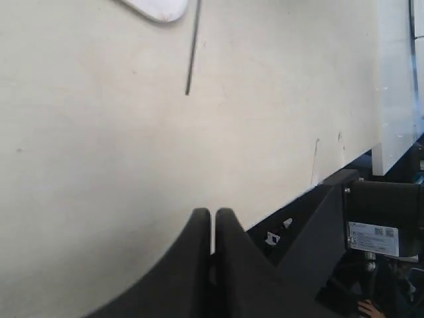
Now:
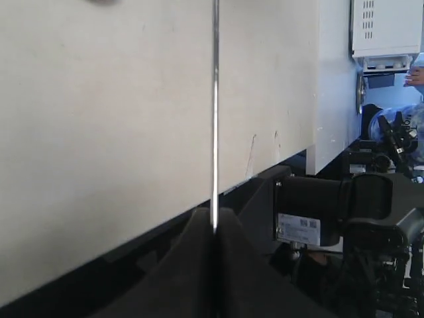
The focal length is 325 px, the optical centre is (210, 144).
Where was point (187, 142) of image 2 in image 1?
[251, 153]
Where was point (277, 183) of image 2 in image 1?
[346, 190]
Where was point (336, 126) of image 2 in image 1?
[403, 120]
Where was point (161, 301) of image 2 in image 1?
on the gripper
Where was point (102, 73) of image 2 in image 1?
[169, 94]
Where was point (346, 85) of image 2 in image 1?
[410, 76]
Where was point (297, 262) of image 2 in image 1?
[374, 273]
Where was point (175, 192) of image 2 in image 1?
[243, 206]
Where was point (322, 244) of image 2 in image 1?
[401, 255]
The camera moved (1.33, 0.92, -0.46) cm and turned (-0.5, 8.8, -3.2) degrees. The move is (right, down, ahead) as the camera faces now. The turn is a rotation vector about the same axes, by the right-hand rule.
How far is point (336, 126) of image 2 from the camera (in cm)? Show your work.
Match in image 1: (403, 120)
Lens distortion: small
With the camera's turn undone = (403, 120) rotated by (0.5, -8.8, 3.2) degrees = (342, 128)
Parallax in x = 342 - 336 = 6 px, too small to triangulate
Depth: about 118.2 cm
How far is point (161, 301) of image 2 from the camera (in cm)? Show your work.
Match in image 1: it moves with the camera, so can't triangulate
Depth: about 6.3 cm
